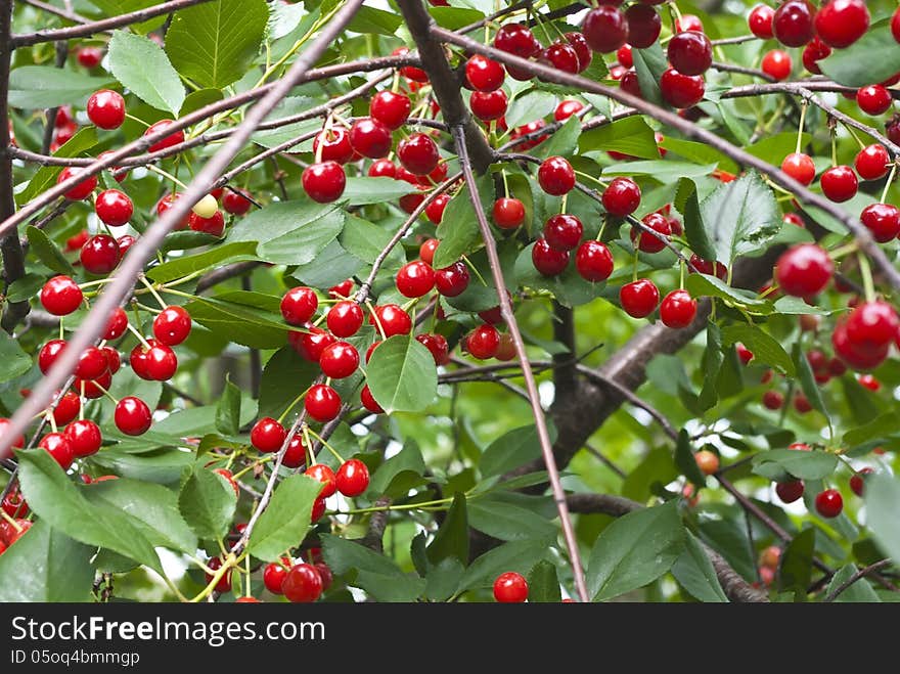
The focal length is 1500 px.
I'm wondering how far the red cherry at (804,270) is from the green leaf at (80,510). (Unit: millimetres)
284 millimeters.
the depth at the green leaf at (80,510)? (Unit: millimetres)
571 millimeters.
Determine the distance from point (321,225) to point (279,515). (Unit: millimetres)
170 millimeters.
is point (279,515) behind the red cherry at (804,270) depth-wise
Yes.
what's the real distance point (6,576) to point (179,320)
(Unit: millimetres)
153 millimeters.
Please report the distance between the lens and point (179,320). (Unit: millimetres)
688 millimeters.
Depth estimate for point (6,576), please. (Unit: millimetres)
583 millimeters.
